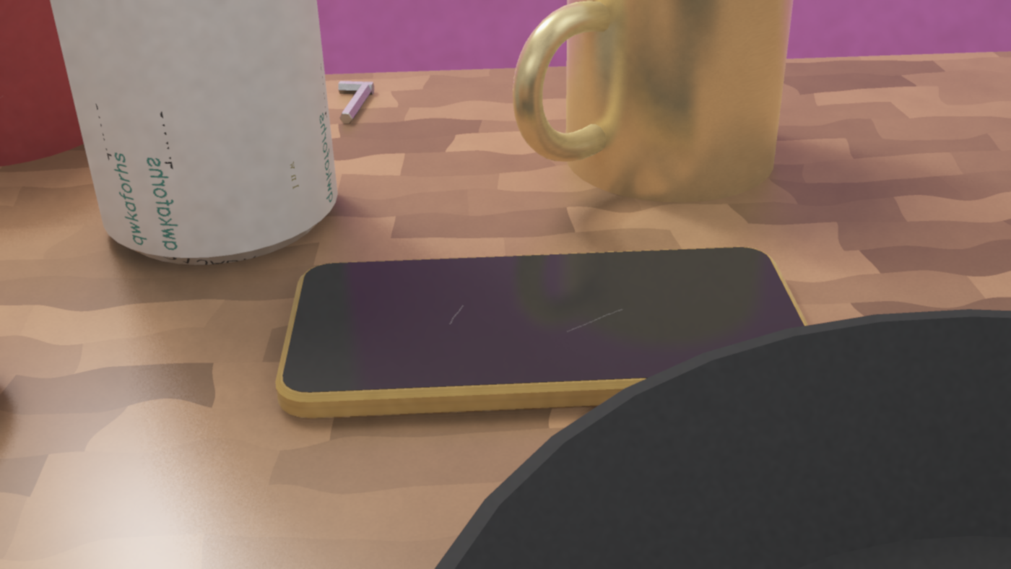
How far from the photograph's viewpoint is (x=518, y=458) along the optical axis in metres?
0.268

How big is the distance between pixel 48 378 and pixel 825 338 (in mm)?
206

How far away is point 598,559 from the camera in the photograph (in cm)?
20.3

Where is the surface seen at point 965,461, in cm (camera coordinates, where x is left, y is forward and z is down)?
(-10.0, 23.6, 3.8)

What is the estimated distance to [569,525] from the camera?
0.199 m

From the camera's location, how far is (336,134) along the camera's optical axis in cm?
44.2

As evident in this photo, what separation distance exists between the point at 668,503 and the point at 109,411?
0.154m

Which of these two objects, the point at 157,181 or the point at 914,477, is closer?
the point at 914,477

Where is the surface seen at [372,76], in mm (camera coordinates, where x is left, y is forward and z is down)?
(60, 498, -95)

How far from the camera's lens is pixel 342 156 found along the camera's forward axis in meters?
0.423

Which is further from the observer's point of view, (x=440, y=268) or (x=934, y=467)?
(x=440, y=268)

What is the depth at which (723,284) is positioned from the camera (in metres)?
0.320

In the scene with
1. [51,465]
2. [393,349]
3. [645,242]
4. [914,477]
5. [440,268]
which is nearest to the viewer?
[914,477]

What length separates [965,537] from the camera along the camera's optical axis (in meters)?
0.236

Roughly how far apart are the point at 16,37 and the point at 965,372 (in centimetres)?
34.4

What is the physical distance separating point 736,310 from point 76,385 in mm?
183

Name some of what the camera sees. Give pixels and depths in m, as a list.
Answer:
- mug (661, 94): 0.365 m
- hex key (357, 99): 0.461 m

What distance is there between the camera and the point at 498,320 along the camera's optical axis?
306 millimetres
